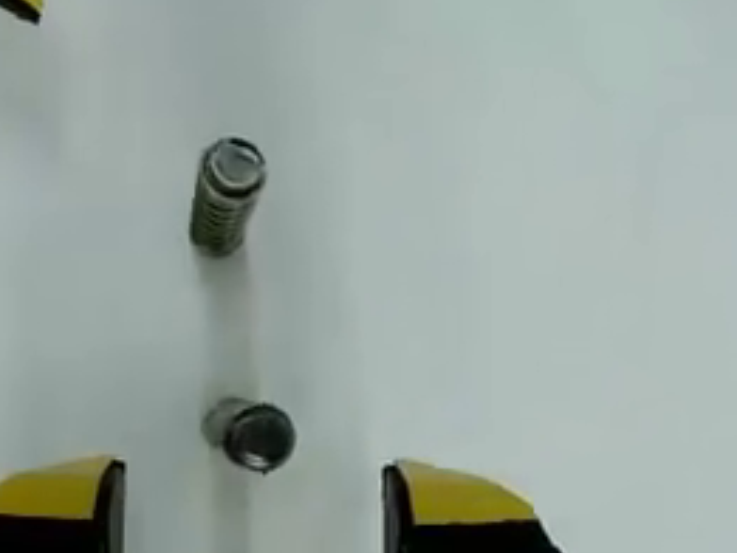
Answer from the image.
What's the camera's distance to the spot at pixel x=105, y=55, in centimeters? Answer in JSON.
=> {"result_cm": 17.9}
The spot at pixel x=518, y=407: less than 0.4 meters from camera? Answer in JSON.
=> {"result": true}
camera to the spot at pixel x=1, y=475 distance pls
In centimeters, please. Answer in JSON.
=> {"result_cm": 14.5}
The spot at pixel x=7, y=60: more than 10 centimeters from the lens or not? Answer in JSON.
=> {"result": true}
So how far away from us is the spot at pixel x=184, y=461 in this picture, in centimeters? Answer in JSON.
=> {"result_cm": 16.5}
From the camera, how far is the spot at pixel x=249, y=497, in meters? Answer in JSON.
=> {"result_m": 0.169}
